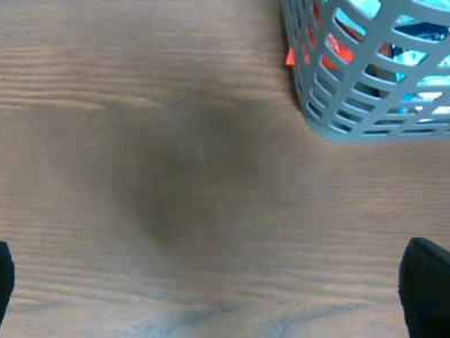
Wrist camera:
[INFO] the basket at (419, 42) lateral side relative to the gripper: Right.
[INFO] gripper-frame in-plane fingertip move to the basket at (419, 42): Right: 11.5 cm, then up: 3.2 cm.
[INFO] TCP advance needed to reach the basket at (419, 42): 11.2 cm.
